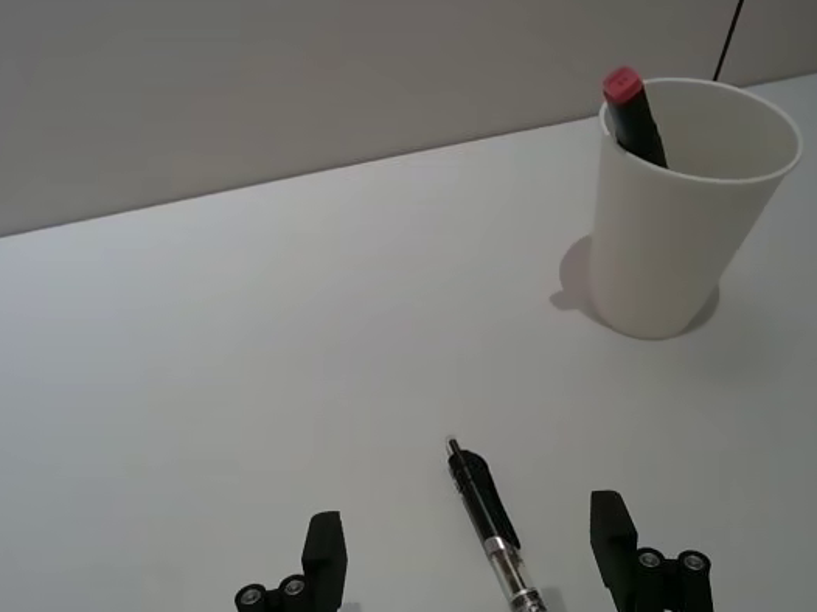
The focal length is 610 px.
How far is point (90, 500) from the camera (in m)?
0.264
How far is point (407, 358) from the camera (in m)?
0.319
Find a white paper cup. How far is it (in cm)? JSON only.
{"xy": [673, 227], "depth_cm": 26.2}
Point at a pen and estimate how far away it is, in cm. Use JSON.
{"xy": [637, 135], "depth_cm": 24.5}
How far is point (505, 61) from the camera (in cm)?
43.1
